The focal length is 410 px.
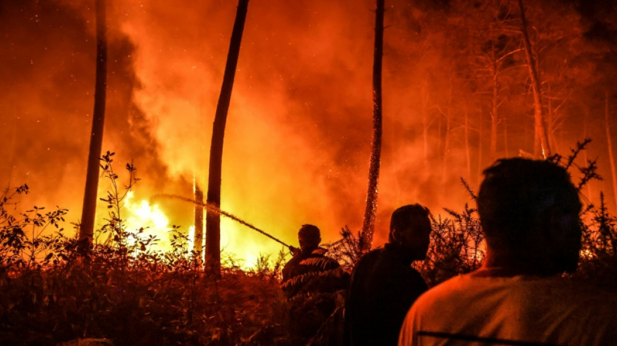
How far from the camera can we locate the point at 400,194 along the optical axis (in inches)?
1157

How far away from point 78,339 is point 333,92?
24935mm

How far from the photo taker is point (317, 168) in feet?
85.1

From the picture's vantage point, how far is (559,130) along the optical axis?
115 ft

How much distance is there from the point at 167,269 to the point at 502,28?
17637 millimetres

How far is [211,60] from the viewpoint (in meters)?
19.7

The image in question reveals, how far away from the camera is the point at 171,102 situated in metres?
20.7

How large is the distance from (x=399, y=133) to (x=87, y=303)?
28.5 meters

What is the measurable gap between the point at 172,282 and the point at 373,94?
6947 mm

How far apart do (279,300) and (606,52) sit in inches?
882

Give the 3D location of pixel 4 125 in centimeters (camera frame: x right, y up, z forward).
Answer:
(-1636, 255, 2197)

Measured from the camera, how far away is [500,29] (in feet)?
60.7

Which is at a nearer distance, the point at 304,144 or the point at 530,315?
the point at 530,315

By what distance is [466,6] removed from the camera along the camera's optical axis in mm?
20241

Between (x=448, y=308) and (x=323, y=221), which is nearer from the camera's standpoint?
(x=448, y=308)

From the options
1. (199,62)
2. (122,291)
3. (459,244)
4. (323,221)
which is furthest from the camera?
(323,221)

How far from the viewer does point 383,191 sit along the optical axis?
29139mm

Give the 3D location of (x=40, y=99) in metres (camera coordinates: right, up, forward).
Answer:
(-14.59, 4.02, 22.29)

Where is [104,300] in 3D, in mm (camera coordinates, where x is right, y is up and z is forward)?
(-2819, -1760, 5643)

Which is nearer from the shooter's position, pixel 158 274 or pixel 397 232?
pixel 397 232

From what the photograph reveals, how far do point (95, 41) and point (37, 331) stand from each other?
74.3ft

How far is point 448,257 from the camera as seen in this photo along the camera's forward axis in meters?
4.18

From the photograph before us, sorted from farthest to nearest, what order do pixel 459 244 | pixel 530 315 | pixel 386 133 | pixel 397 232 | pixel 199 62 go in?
pixel 386 133 > pixel 199 62 > pixel 459 244 > pixel 397 232 > pixel 530 315
